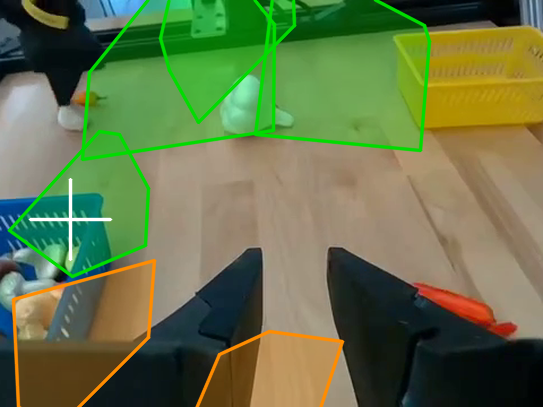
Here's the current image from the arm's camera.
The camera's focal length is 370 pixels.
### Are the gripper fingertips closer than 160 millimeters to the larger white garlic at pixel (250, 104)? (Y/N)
N

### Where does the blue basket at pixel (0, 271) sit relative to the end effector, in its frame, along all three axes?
Roughly 202 millimeters to the left, 80 millimeters down and 136 millimeters forward.

